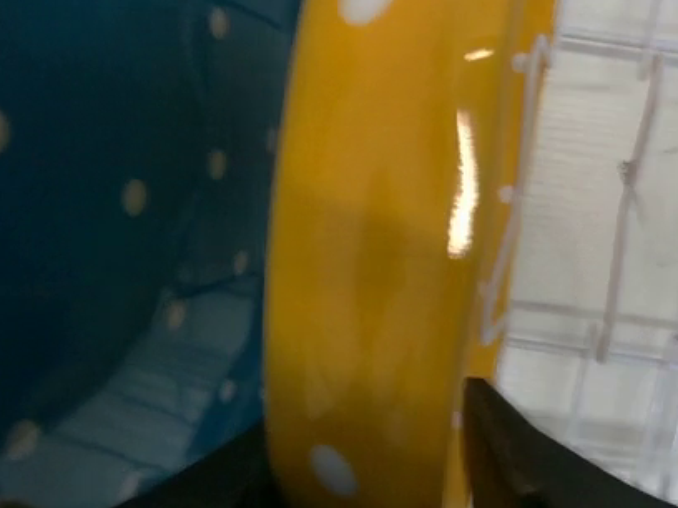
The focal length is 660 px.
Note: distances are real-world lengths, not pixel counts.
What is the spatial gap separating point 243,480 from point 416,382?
0.027 metres

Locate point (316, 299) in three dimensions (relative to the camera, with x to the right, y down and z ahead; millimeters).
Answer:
(-3, 5, 78)

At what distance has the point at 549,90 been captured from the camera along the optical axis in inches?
9.43

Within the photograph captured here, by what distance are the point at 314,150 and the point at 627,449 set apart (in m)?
0.238

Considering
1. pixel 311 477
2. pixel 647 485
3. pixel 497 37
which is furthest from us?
pixel 647 485

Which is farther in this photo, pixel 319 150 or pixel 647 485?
pixel 647 485

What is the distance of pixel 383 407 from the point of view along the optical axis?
83mm

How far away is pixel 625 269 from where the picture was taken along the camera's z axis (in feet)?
0.808

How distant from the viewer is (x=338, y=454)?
8.7 cm

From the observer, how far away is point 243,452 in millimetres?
98

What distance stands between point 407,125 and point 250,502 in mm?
50

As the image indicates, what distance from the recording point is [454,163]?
0.074m

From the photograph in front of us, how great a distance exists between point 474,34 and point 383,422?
0.158ft

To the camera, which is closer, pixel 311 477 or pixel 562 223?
pixel 311 477

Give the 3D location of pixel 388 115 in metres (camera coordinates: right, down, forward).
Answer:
(0.006, -0.015, 0.073)

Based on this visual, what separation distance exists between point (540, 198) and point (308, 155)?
189 millimetres

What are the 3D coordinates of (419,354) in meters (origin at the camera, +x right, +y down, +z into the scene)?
(0.010, 0.012, 0.079)

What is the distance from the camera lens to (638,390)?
0.253 m

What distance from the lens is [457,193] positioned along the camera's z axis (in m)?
0.074

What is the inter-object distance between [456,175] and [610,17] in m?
0.196

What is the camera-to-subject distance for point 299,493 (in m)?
0.094

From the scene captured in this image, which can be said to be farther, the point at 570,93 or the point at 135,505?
the point at 570,93

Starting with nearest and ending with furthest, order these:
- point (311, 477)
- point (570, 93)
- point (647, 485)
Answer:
point (311, 477), point (570, 93), point (647, 485)
